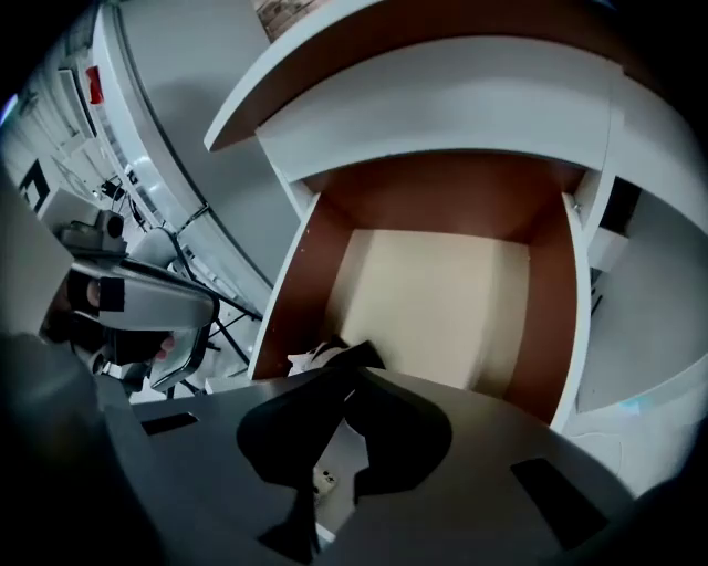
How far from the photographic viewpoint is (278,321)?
21.6 cm

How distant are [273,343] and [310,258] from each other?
133 millimetres

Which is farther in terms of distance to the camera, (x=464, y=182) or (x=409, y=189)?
(x=409, y=189)

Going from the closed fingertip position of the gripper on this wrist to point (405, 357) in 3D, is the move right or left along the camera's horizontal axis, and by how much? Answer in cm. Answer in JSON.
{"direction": "right", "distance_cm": 7.7}

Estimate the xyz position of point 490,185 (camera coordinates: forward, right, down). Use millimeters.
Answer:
(116, 129, -93)

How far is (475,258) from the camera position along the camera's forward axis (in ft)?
0.62

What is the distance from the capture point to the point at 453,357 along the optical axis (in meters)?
0.18

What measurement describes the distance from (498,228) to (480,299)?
8.9cm

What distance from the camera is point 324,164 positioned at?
148mm

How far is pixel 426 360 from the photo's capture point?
0.627 ft

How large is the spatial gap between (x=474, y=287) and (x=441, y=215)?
9.9cm

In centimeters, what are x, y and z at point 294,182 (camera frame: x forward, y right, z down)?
(20.3, -7.9, -14.0)

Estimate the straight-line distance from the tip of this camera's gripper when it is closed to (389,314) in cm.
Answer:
13.6

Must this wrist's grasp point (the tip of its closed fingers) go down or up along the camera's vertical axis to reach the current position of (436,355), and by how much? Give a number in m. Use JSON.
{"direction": "down", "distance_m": 0.035}

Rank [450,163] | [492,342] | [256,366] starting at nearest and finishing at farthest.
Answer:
[450,163] → [492,342] → [256,366]

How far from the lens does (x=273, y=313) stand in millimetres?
209

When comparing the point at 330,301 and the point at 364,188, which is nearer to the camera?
the point at 364,188

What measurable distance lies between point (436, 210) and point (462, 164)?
0.07 m

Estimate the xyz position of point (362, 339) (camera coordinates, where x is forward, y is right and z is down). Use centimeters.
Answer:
(23.9, 1.5, 8.1)

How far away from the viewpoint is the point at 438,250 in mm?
215

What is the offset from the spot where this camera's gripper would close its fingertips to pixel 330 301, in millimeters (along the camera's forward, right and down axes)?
(176, -31, -25)

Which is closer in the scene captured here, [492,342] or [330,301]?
[492,342]

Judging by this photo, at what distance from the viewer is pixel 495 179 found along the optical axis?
0.355 ft

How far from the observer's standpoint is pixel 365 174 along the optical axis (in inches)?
6.57

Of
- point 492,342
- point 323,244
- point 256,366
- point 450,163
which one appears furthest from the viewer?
point 323,244

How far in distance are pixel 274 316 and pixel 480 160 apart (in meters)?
0.28
